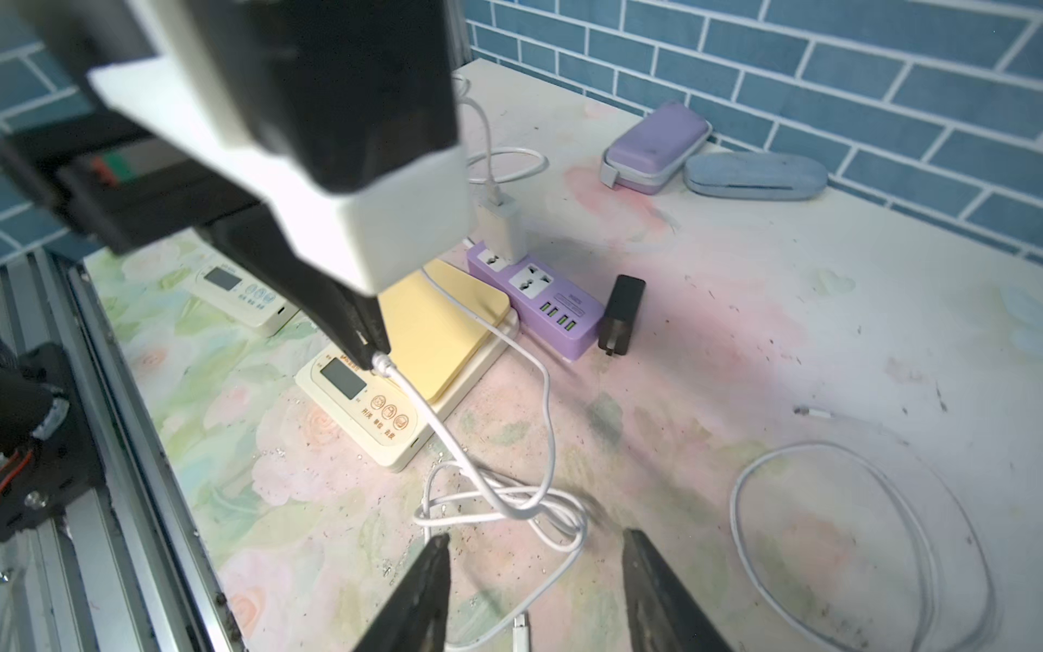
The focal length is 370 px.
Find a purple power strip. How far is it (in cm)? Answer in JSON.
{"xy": [559, 311], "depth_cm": 34.3}
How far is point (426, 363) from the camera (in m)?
0.317
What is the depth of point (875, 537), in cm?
25.5
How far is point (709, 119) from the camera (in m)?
0.529
